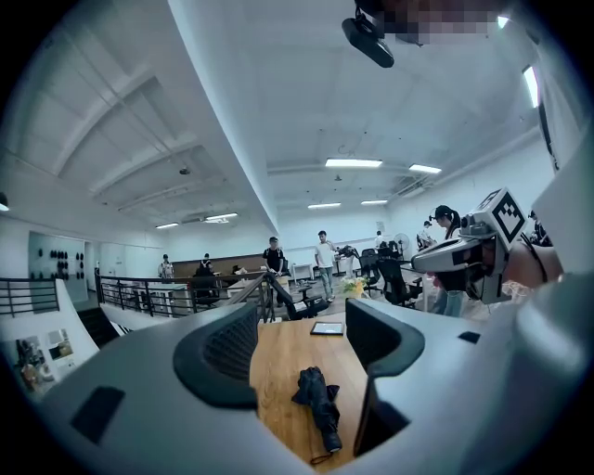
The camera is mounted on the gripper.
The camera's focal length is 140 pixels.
> The spot at pixel (212, 190) and the spot at pixel (191, 143): which of them is farther from the lens?
spot at pixel (212, 190)
> Would you say the spot at pixel (313, 263) sits under 9 feet away from the camera?
no
> What is the distance between the camera and the spot at pixel (232, 190) (feet)? Roughly is fine. Digits only.
13
